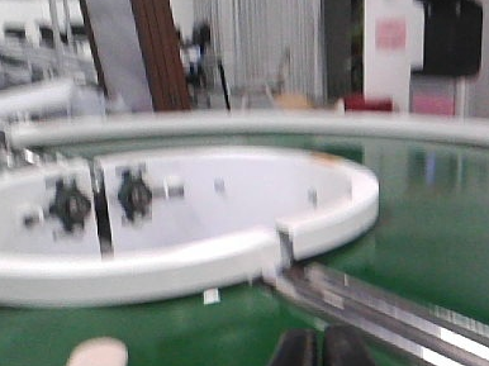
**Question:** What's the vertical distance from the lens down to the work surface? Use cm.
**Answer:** 26.8 cm

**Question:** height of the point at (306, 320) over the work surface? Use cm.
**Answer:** 0.0 cm

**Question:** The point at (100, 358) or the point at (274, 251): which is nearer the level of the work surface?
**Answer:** the point at (274, 251)

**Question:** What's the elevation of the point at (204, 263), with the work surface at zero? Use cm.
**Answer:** 3.1 cm

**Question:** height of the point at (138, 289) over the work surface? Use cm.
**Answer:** 1.6 cm

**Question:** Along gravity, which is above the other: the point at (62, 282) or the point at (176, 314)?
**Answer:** the point at (62, 282)

